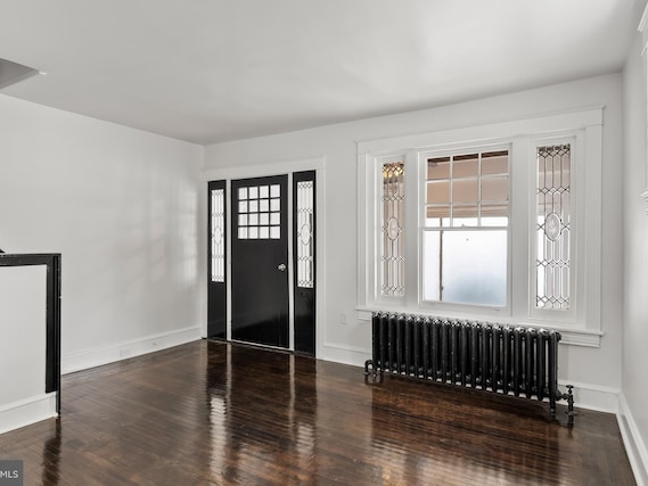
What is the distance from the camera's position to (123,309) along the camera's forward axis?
498cm

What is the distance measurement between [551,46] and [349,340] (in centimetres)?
336

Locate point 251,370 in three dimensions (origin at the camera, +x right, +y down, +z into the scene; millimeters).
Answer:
(-780, 1360, 4525)

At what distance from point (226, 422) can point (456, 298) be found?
8.15 feet

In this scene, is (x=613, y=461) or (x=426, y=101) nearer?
(x=613, y=461)

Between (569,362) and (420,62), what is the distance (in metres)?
2.79

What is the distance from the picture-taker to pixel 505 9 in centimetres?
252

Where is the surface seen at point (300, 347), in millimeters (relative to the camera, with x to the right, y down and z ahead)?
(-297, 1288, 5239)

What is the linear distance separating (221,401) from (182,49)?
9.21 feet

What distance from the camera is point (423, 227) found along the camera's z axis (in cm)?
449

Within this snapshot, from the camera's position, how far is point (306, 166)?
5168 mm

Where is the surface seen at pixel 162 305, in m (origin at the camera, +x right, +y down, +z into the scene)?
(-2.11, 0.82, 5.48)

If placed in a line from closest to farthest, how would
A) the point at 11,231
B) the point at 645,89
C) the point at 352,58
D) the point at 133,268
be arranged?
the point at 645,89 < the point at 352,58 < the point at 11,231 < the point at 133,268

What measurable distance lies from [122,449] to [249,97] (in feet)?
10.0

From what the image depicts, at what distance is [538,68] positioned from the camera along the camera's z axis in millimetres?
3392

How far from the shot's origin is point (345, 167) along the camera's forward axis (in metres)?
4.92

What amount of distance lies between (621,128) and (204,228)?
487 cm

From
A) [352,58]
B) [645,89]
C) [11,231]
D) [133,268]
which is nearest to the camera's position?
[645,89]

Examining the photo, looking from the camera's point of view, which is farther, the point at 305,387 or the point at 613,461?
the point at 305,387

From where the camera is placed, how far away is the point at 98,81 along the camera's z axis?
11.7ft

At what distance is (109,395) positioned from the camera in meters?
3.75

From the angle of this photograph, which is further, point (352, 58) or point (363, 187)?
point (363, 187)

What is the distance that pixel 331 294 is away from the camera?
5026mm
